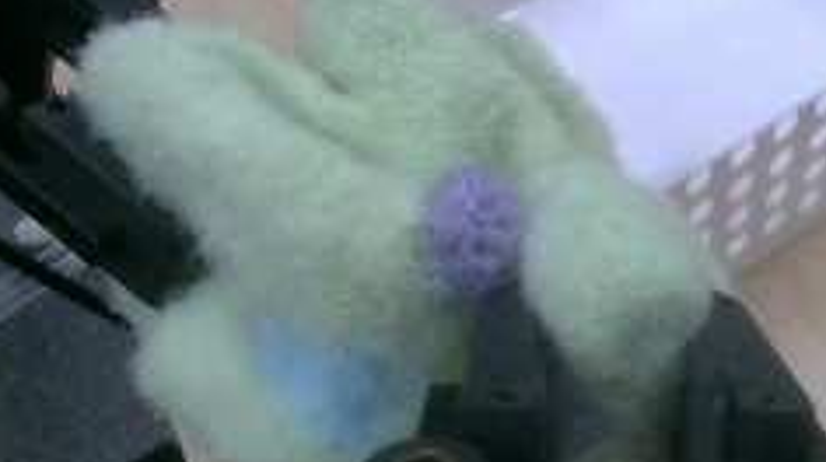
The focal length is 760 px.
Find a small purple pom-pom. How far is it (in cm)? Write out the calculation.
Position in the image: (474, 208)
Edge pixels: (474, 166), (474, 295)
Size in the image = 295 - 166 = 129 px
True size ≈ 1.6 cm
Distance from the camera = focal length × true size / size in the image = 760 × 1.6 / 129 = 9.4 cm
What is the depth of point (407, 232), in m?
0.087
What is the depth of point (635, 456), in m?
0.091
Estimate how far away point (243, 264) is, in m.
0.094
